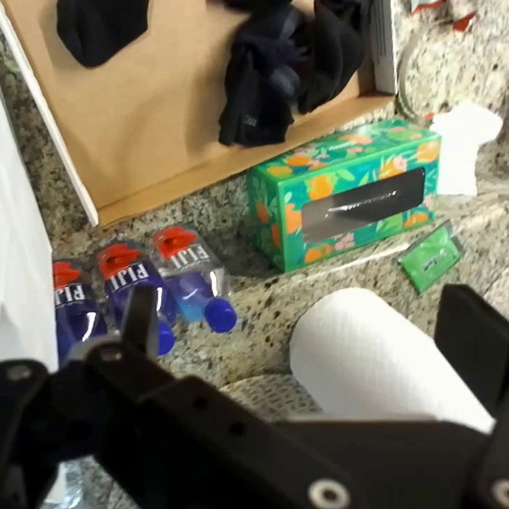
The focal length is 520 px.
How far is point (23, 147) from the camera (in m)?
0.543
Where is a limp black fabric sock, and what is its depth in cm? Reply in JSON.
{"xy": [99, 23], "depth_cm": 50.8}
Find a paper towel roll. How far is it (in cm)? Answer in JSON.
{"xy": [375, 373], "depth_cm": 53.0}
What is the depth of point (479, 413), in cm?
45.3
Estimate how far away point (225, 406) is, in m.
0.091
